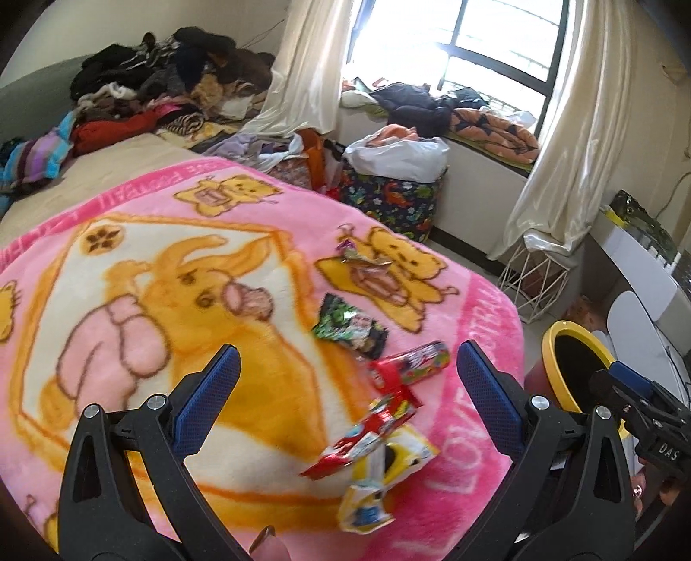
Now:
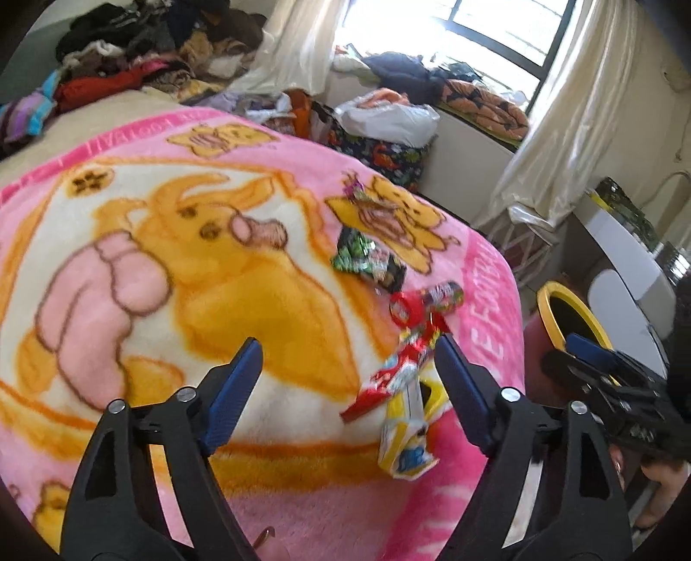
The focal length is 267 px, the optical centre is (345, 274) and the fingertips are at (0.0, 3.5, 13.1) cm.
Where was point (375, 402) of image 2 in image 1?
[336, 466]
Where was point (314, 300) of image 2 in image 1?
[292, 370]
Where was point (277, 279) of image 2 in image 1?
[260, 350]
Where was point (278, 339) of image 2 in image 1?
[257, 404]
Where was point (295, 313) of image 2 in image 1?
[274, 382]
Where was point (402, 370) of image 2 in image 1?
[364, 439]
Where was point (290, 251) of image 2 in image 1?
[274, 321]
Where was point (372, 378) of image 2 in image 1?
[334, 445]
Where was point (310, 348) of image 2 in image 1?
[284, 414]
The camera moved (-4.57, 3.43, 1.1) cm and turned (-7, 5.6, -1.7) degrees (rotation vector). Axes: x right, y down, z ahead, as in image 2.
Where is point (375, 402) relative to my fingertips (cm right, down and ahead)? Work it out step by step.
In image 1: (336, 466)
Lens distortion: too large to triangulate
Depth ~ 15.4 cm
Right of the camera ~ 1.9 cm
Down from the camera ~ 8.1 cm
From the fingertips = (right, down, depth) - fingertips = (1.9, 8.1, 15.4) - (0.0, 3.5, 13.1) = (1.9, 4.6, 2.3) cm
Between the fingers? no
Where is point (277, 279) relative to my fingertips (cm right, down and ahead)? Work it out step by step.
In image 1: (260, 350)
Lens distortion: too large to triangulate
Depth ~ 21.2 cm
Right of the camera = (x - centre x) * depth / focal length = (277 - 345) * 21.2 / 267 = -5.4 cm
Down from the camera = (y - centre y) * depth / focal length = (279 - 274) * 21.2 / 267 = 0.4 cm
From the fingertips = (right, down, depth) - fingertips = (-5.4, 0.4, 21.2) - (0.0, 3.5, 13.1) = (-5.4, -3.1, 8.1) cm
Between the fingers? no
